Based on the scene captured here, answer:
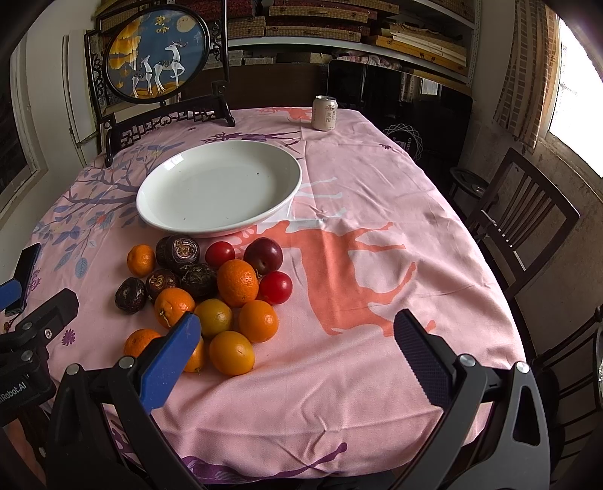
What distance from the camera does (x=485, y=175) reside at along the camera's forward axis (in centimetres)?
109.4

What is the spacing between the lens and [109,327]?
17.7 centimetres

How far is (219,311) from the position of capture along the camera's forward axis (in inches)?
7.16

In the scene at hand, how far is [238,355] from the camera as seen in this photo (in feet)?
0.520

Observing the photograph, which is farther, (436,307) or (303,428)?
(436,307)

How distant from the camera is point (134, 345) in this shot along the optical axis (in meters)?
0.141

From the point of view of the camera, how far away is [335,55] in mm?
1023

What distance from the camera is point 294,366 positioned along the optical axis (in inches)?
6.84

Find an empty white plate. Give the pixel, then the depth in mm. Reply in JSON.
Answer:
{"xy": [219, 189], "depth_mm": 338}

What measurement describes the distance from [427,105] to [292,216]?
1.307 metres

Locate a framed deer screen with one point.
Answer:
(156,53)

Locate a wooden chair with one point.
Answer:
(516, 222)

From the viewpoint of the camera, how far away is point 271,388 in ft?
0.518

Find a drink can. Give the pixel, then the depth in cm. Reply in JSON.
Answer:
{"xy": [324, 113], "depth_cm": 51.6}

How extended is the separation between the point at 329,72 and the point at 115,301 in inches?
50.63

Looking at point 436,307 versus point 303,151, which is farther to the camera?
point 303,151

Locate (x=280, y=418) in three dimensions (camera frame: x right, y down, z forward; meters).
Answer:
(-0.014, 0.130, 0.140)

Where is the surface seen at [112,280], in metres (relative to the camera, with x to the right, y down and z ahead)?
(-0.233, 0.043, 0.220)

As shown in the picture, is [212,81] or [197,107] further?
[212,81]

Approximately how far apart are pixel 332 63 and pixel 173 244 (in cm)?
121.9

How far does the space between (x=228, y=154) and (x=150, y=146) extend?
0.942 ft
